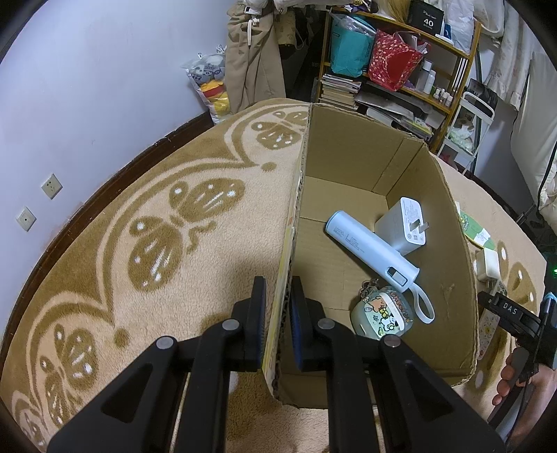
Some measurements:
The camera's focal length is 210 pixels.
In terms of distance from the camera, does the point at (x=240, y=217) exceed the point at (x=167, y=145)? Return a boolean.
False
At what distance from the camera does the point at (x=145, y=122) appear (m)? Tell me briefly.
I'd say 0.832 m.
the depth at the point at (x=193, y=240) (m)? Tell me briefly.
Maybe 0.245 m.
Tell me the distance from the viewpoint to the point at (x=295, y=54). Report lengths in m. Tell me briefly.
Estimated at 0.855 m.
